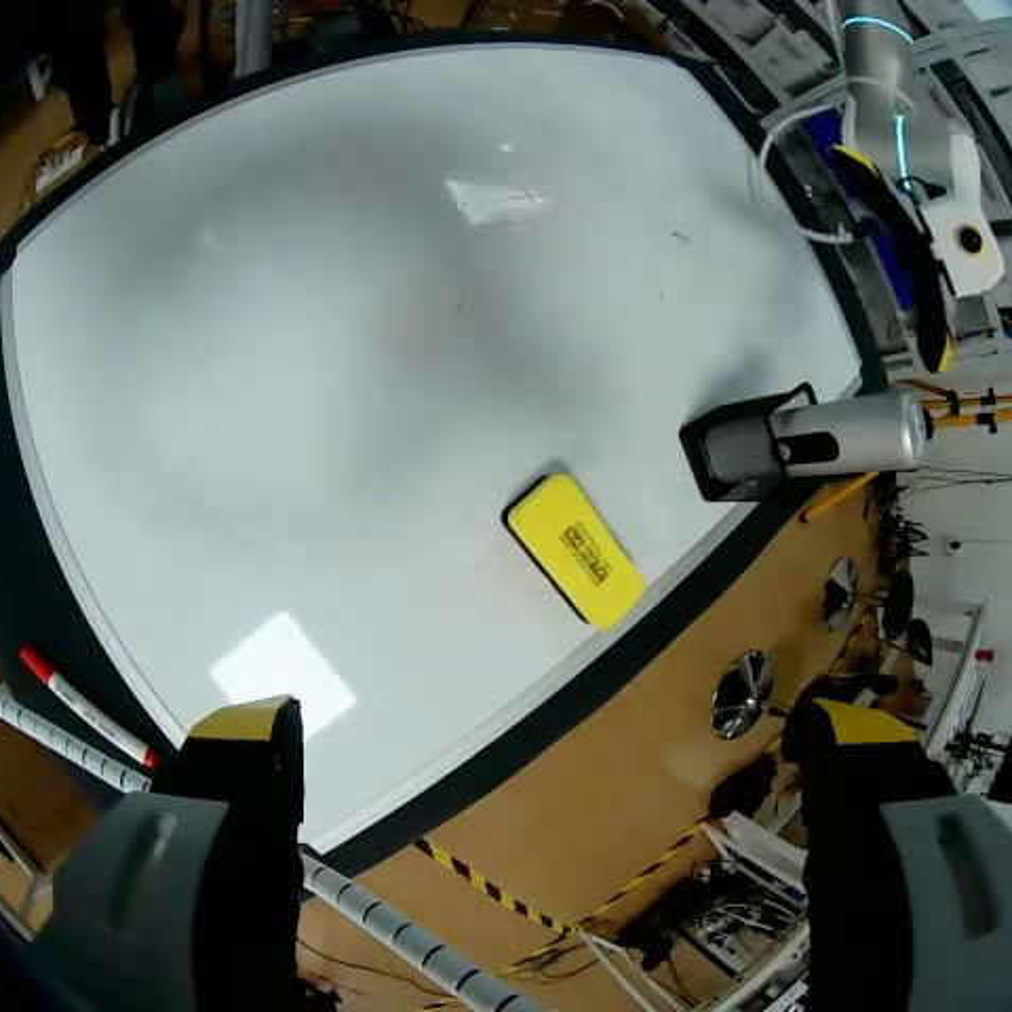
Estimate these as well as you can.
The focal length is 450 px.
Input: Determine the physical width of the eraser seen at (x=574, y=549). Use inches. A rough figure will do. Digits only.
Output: 2
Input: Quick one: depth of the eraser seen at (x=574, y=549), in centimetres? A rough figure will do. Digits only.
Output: 29
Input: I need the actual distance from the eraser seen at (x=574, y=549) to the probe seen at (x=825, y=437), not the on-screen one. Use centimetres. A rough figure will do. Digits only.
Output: 18
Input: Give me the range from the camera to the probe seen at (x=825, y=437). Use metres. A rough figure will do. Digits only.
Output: 0.24
